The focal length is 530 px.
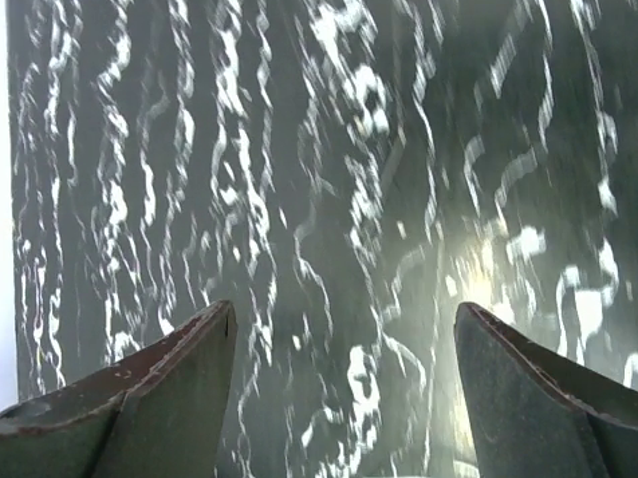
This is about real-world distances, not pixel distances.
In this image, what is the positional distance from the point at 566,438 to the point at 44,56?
0.681 metres

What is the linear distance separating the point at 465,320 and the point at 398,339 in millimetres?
215

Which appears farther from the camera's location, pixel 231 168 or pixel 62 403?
pixel 231 168

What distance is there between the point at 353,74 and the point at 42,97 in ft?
1.425

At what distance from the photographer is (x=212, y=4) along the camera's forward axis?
0.437 meters

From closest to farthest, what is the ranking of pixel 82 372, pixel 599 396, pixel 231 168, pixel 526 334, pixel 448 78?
pixel 599 396
pixel 526 334
pixel 448 78
pixel 231 168
pixel 82 372

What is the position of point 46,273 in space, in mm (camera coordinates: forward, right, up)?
(639, -323, -42)

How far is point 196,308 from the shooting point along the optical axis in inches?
18.55

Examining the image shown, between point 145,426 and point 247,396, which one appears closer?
point 145,426

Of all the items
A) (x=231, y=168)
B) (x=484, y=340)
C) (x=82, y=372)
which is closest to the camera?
(x=484, y=340)

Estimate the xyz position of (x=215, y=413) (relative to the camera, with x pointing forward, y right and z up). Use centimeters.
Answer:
(12.6, -2.5, -4.2)

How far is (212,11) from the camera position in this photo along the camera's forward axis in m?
0.437

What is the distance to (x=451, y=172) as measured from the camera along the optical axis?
1.036 feet

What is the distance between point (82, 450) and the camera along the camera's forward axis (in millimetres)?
65

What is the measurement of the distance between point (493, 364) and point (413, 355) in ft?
0.779

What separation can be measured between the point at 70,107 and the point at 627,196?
0.549 m

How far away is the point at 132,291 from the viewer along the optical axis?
0.531 meters

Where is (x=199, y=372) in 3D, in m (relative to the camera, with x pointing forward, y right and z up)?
(0.112, -0.025, -0.028)

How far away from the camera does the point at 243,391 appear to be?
1.444 feet

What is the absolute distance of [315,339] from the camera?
1.276 feet

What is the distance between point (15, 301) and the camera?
695 millimetres

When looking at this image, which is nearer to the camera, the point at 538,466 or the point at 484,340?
the point at 538,466

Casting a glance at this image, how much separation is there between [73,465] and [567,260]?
27.0cm
